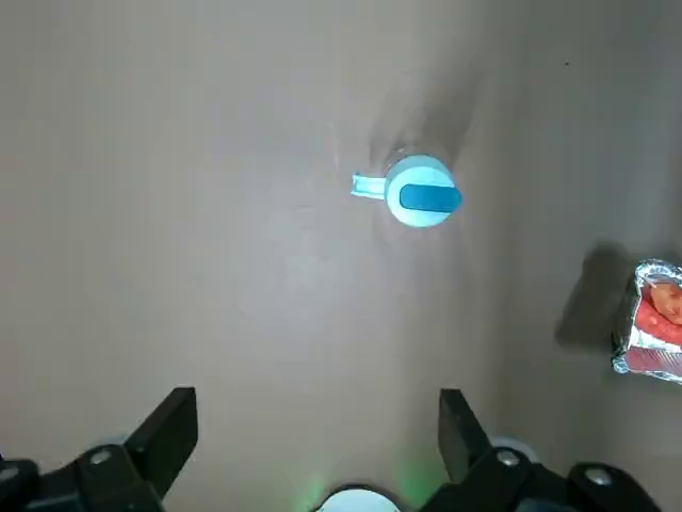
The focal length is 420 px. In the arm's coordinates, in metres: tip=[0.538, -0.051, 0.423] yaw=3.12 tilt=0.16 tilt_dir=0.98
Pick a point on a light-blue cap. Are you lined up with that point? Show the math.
Light-blue cap: pixel (423, 192)
Where the gripper would land: (368, 218)
Gap right in the picture: about 0.055 m
Gap up in the picture: about 0.054 m
Picture right, in the arm's axes = (cos(yaw), sin(yaw)) = (cos(3.12), sin(3.12)) = (-1.000, 0.022)
Picture up, in the arm's axes = (-sin(yaw), cos(yaw)) = (-0.022, -1.000)
Move = gap right * picture right + gap up * picture up = 0.055 * (-1.000, 0.022) + 0.054 * (-0.022, -1.000) = (-0.056, -0.053) m
New position = tip + move = (0.538, -0.051) + (-0.056, -0.053) = (0.482, -0.104) m
Length of the move = sqrt((-0.056)^2 + (-0.053)^2) = 0.077 m
Lined up (within 0.02 m)? 0.077 >= 0.02, so no
